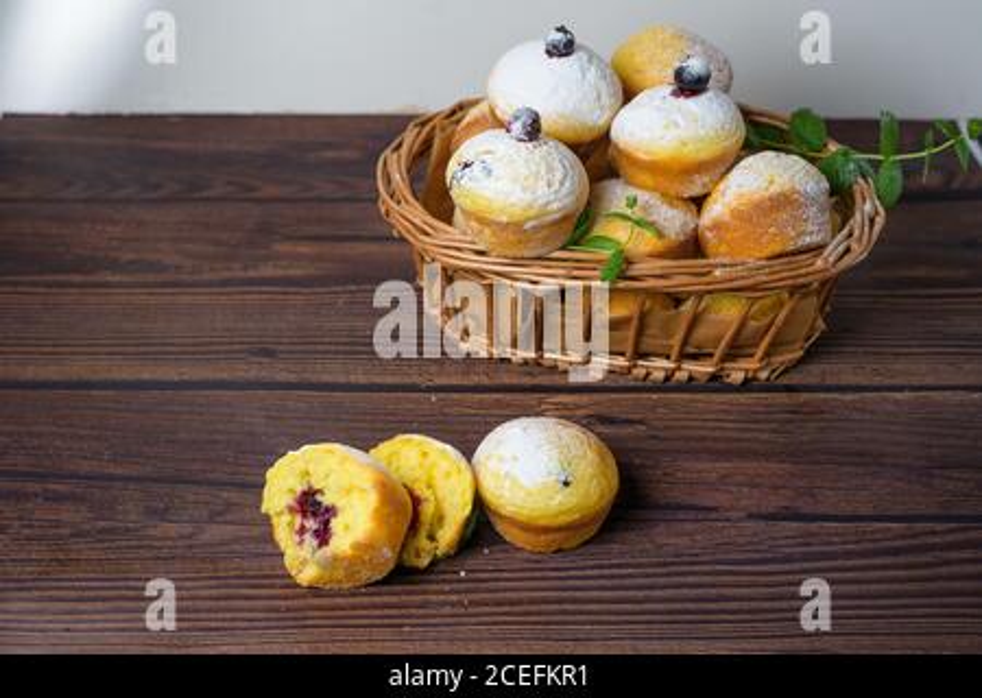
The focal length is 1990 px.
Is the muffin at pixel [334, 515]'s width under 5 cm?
no
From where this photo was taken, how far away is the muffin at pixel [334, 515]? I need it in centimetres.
87.6 cm
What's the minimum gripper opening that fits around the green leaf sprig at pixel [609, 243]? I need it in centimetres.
3.7 cm
